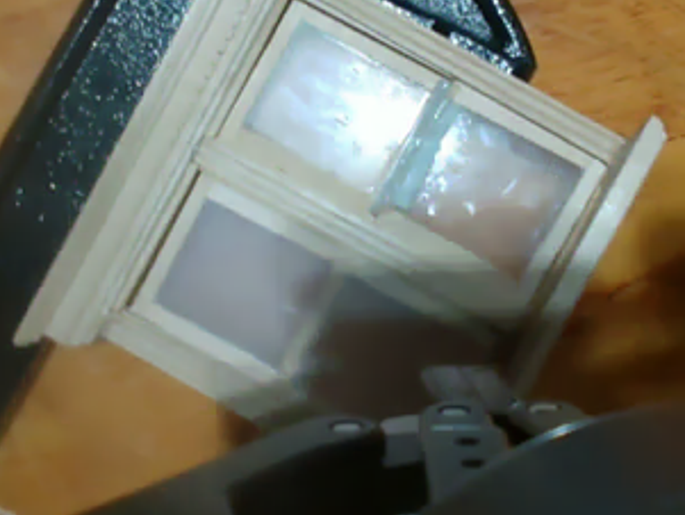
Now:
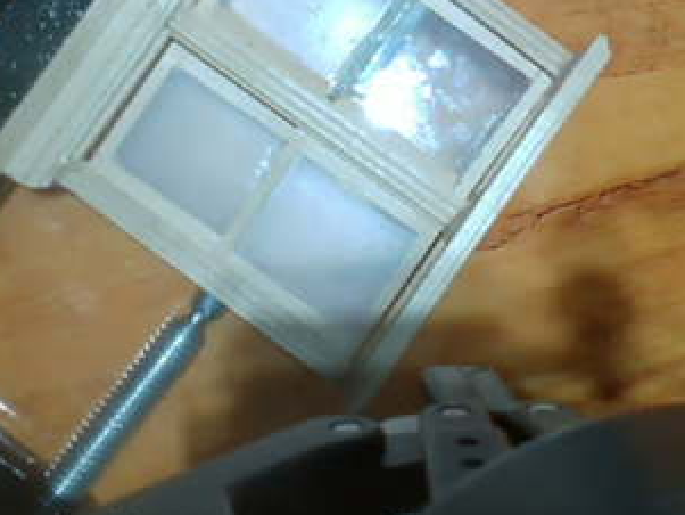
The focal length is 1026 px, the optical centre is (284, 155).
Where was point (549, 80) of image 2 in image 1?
[603, 168]
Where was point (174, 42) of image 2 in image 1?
[202, 174]
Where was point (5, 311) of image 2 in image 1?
[67, 464]
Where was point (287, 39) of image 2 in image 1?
[319, 156]
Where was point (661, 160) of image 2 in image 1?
out of view
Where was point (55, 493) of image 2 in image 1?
out of view
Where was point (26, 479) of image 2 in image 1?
out of view
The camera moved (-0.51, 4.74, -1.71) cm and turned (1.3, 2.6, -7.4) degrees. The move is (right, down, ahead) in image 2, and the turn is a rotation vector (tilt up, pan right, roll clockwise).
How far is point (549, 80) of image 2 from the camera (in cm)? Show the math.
Match in image 1: (603, 168)
Lens distortion: small
With the camera's turn undone = (603, 168) rotated by (-1.3, -2.6, 7.4) degrees = (547, 228)
Disparity in y = 228 - 80 = 148 px
Pixels from centre = 228 - 155 = 73 px
Depth = (focal length * move down - pixels from centre * move ahead) / disparity = (1026 * 4.74 - 73 * (-1.71)) / 148 = (4863.24 - (-124.83)) / 148 = 4988.07 / 148 = 33.7 cm
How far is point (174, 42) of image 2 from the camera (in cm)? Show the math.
Match in image 1: (202, 174)
Lens distortion: small
With the camera's turn undone = (202, 174) rotated by (-1.3, -2.6, 7.4) degrees = (152, 184)
Disparity in y = 184 - 42 = 142 px
Pixels from centre = 184 - 155 = 29 px
Depth = (focal length * move down - pixels from centre * move ahead) / disparity = (1026 * 4.74 - 29 * (-1.71)) / 142 = (4863.24 - (-49.59)) / 142 = 4912.83 / 142 = 34.6 cm
